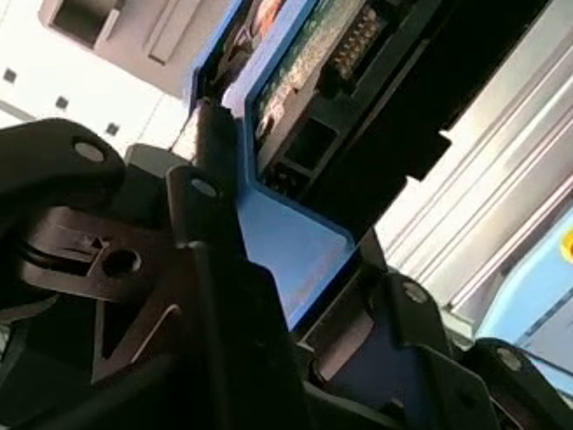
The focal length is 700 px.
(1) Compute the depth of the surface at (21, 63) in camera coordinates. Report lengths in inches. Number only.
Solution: 18.3
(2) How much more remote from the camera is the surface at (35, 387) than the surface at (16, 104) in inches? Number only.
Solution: 28.9
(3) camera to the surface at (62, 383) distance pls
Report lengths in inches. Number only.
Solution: 47.3
